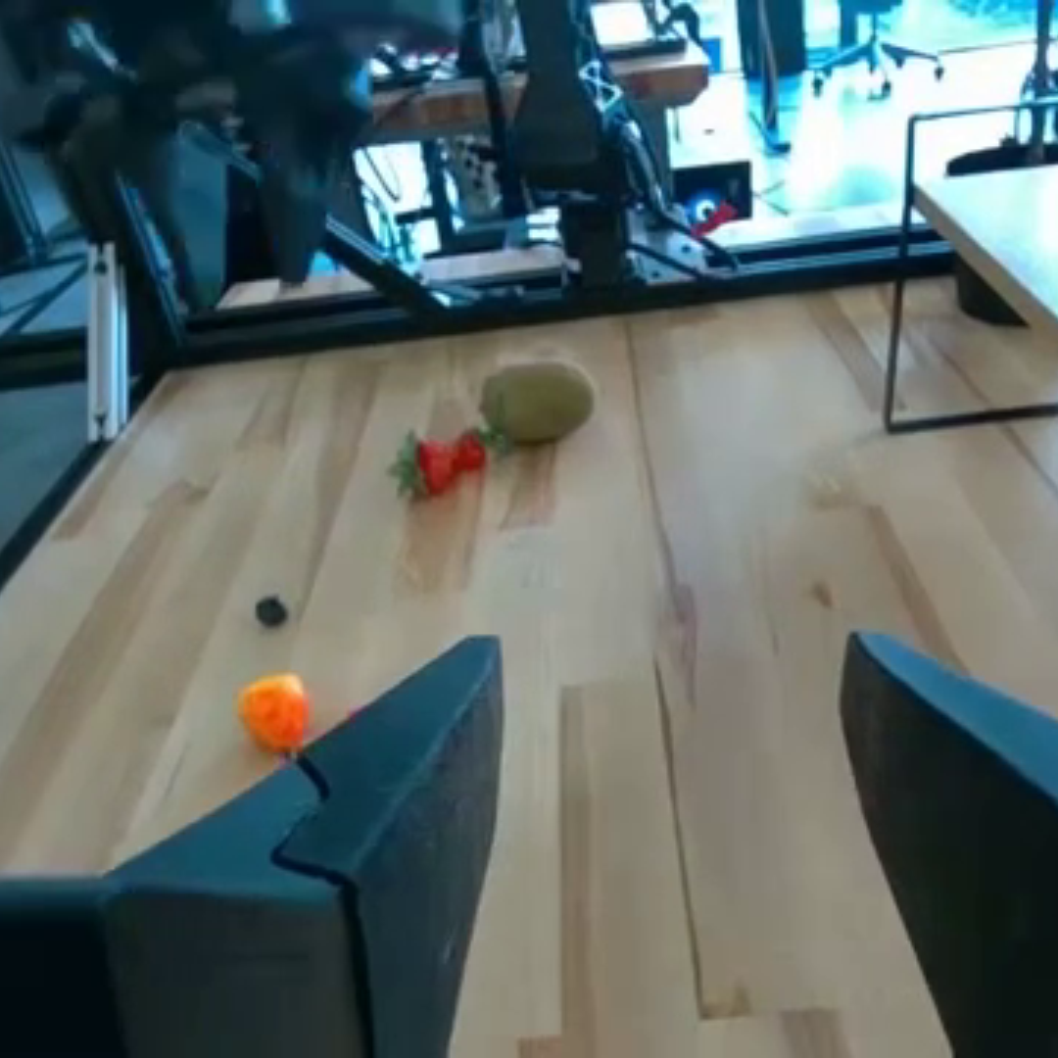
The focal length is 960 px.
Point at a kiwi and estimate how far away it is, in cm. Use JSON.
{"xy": [539, 395], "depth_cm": 59.8}
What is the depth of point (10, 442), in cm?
71.9
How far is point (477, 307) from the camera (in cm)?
77.2
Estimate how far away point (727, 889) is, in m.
0.34
